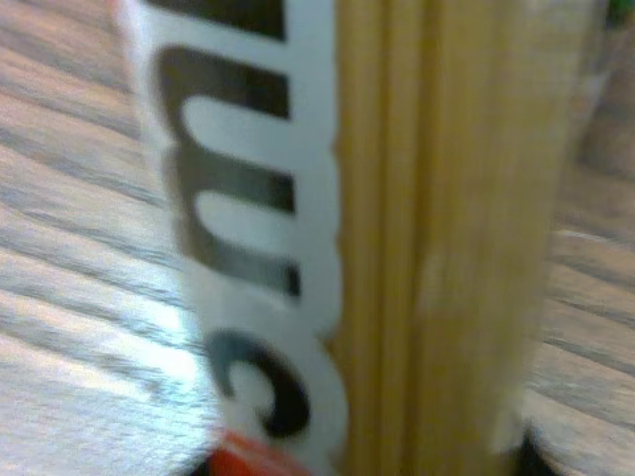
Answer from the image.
Does the spot at pixel (19, 335) appear closer to the camera than the spot at pixel (508, 176) in this picture?
No.

For this image, determine the depth of the spot at pixel (562, 76). (Unit: inches) No need to be exact. Just the number.
3

Depth reading at the spot at pixel (69, 198)? (Unit: inches) No need to be exact. Just the number.
4

Estimate how far from the lens the spot at pixel (32, 213) is. (Unit: inches) No need to be exact. Just the number.
4

